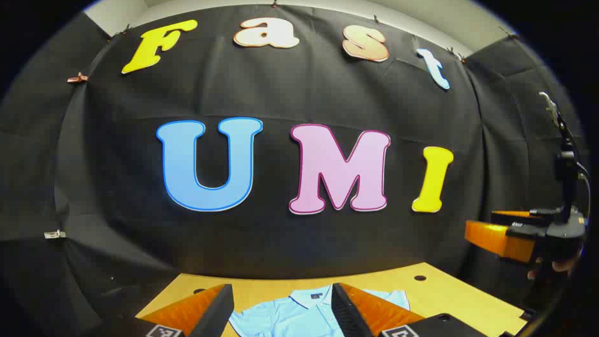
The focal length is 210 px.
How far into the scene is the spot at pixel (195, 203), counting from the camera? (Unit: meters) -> ~0.564 meters
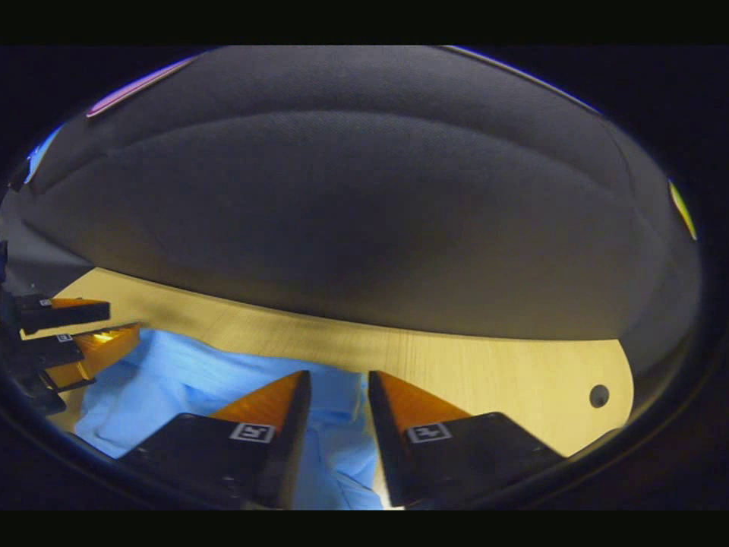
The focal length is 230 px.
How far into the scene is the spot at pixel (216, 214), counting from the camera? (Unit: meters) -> ~0.168 meters
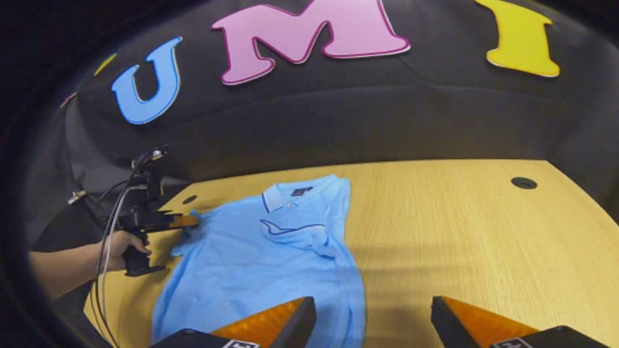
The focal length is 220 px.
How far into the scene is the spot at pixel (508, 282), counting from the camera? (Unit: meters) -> ~0.138 meters
